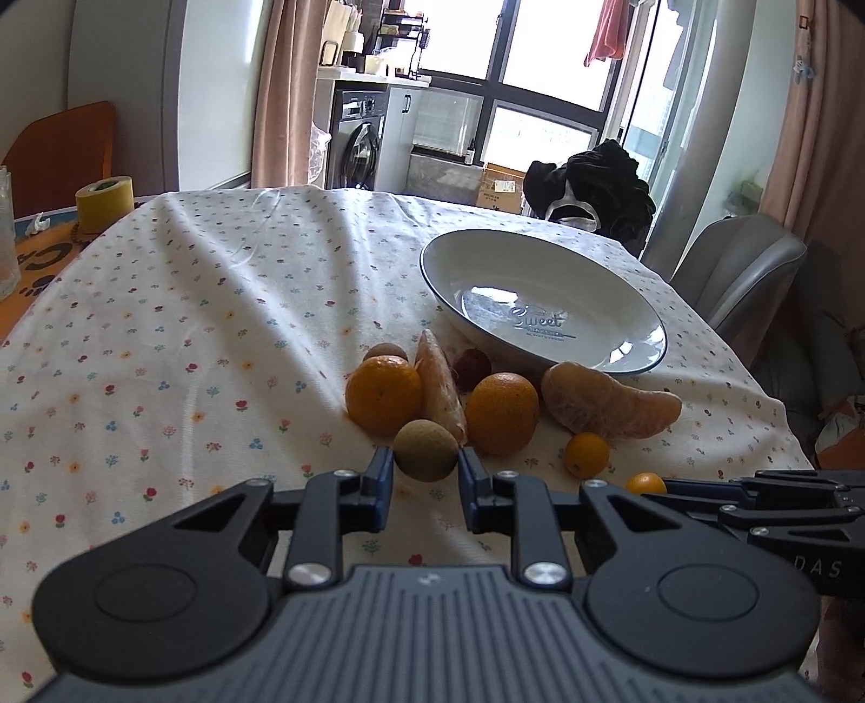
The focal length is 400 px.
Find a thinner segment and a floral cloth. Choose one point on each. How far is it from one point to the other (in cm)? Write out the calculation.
Thinner segment: at (441, 384), depth ~ 19.2 cm
Floral cloth: at (189, 324), depth ~ 24.1 cm
Offset across the image ~ 17.4 cm
Depth offset = 24.1 - 19.2 = 4.9 cm
Distance = sqrt(offset across the image**2 + depth offset**2) = sqrt(17.4**2 + 4.9**2) = 18.1 cm
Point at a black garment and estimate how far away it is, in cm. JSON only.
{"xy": [594, 183], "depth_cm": 108.8}
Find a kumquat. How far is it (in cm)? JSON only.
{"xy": [586, 454], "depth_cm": 19.7}
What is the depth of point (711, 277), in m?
1.00
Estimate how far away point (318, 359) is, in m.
0.24
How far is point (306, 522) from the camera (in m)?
0.07
